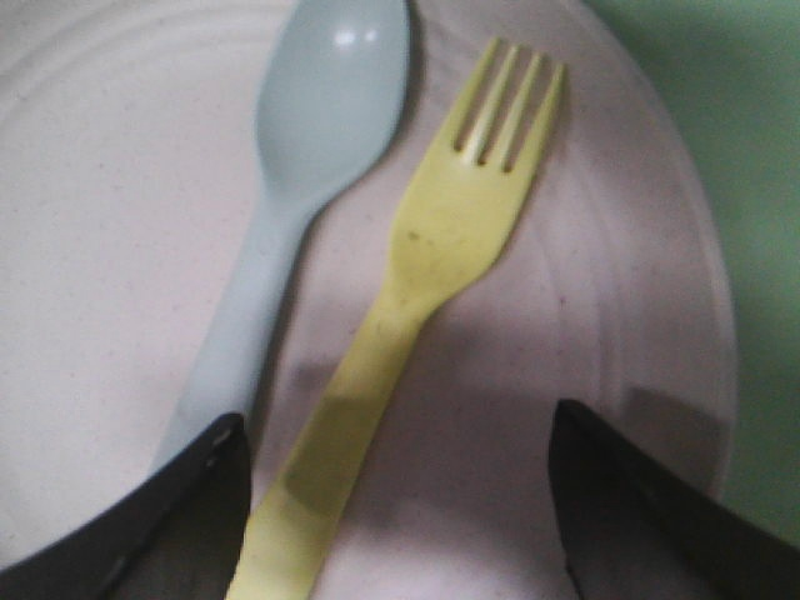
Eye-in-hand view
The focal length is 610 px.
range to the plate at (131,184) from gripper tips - 0.092 m.
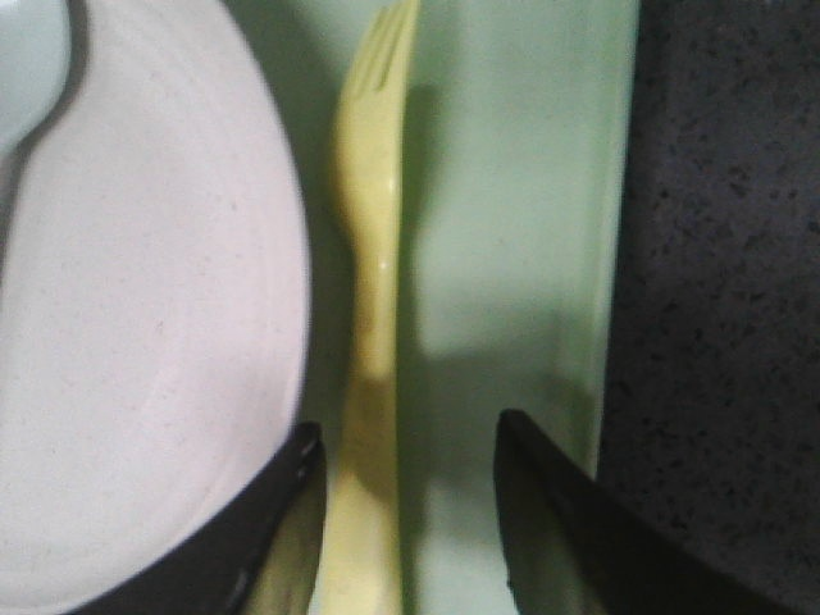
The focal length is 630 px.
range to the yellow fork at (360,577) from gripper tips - 0.040 m.
